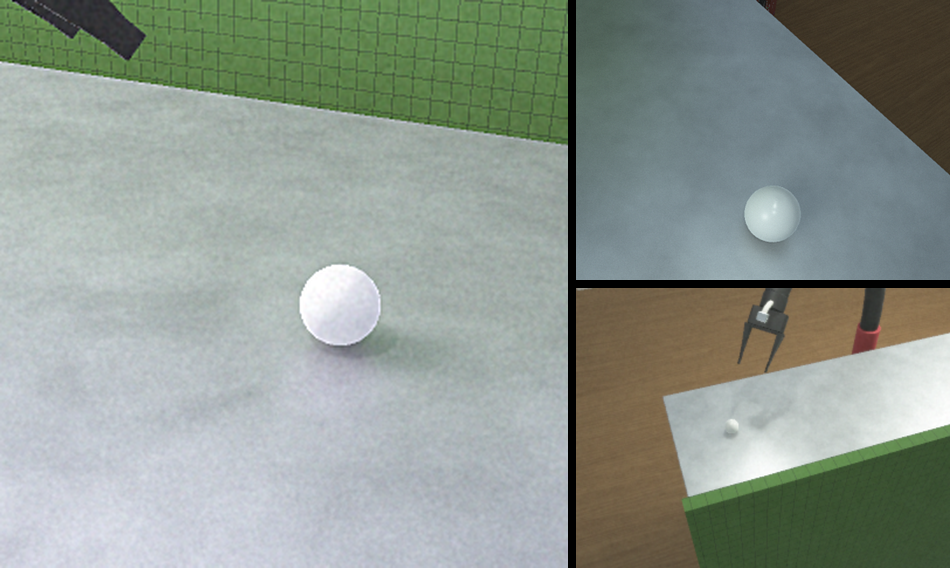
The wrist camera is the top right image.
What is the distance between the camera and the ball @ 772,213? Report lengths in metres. Approx. 0.295 m.
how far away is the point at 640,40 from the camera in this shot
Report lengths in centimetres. Approx. 44.9 cm.
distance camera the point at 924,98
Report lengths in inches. Approx. 62.9 in.
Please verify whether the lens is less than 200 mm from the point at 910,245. No.
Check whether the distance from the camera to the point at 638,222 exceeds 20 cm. Yes.
